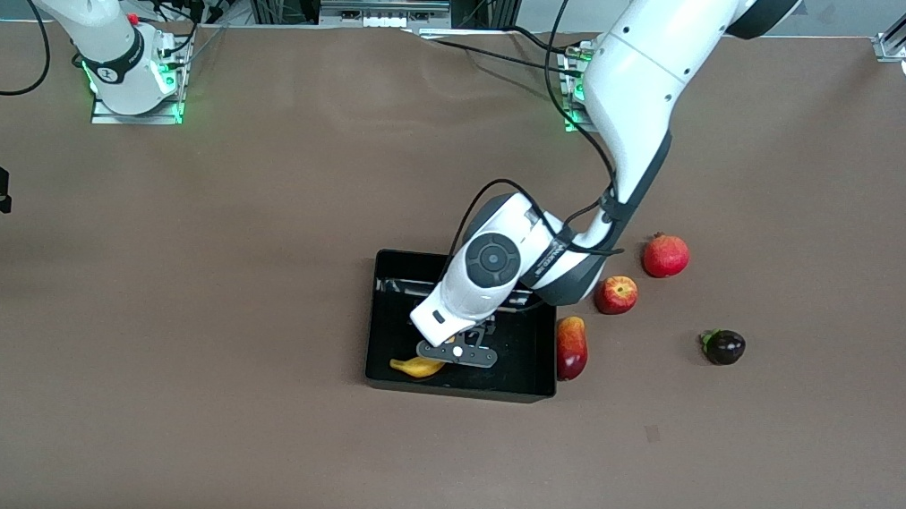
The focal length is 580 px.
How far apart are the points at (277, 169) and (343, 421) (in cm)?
54.8
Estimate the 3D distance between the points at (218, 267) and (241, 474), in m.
0.402
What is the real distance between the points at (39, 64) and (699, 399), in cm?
154.5
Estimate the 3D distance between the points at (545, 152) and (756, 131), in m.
0.460
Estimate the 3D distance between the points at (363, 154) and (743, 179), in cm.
79.4
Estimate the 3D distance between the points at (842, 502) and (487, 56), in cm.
110.7
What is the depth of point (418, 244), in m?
1.166
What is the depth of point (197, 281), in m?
1.140
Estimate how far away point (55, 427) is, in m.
1.051
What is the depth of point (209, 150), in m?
1.235
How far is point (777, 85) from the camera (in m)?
1.291
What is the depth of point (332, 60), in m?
1.298
